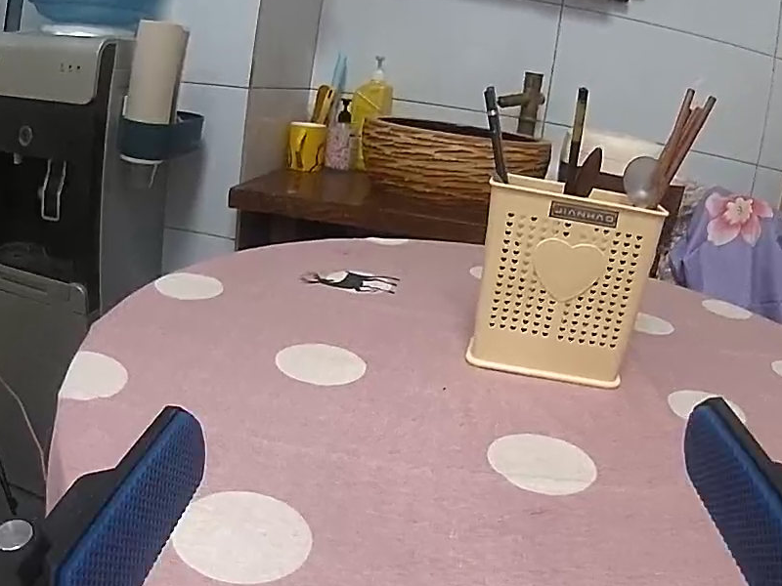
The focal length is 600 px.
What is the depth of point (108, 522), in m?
0.072
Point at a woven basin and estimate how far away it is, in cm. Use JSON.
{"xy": [418, 156], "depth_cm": 107.3}
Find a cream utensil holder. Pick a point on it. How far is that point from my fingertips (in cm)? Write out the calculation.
Where the fingertips would meet: at (443, 392), depth ≈ 13.1 cm
Cream utensil holder: at (565, 271), depth ≈ 46.7 cm
Ahead = object depth - fingertip depth = 46.7 - 13.1 = 33.6 cm
Right of the fingertips ≈ 9.6 cm
Down from the fingertips ≈ -0.7 cm
Straight-line distance = √(ahead² + right² + down²) = √(33.6² + 9.6² + (-0.7)²) = 35.0 cm
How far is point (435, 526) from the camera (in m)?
0.293
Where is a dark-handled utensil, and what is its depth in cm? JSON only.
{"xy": [494, 120], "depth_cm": 51.8}
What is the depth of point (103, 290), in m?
0.934
